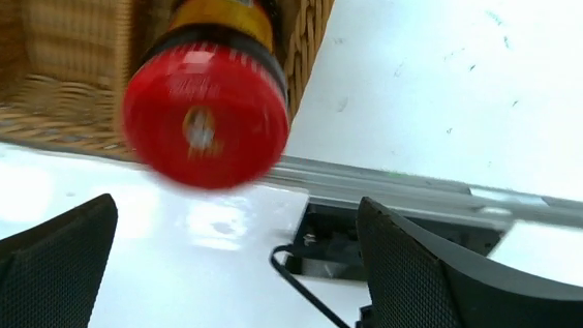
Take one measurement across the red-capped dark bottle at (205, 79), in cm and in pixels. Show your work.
Real size: about 5.9 cm
Opposite edges: (128, 85), (284, 74)
Size in pixels = sqrt((284 - 128)^2 + (85 - 74)^2) = 156 px
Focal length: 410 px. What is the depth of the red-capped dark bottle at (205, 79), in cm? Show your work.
Distance = focal length * real size / size in pixels = 410 * 5.9 / 156 = 15.5 cm
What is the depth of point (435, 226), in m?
0.389
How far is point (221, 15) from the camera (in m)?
0.176
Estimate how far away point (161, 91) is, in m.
0.144
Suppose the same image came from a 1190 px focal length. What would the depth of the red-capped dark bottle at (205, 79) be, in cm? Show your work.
Distance = focal length * real size / size in pixels = 1190 * 5.9 / 156 = 45.0 cm
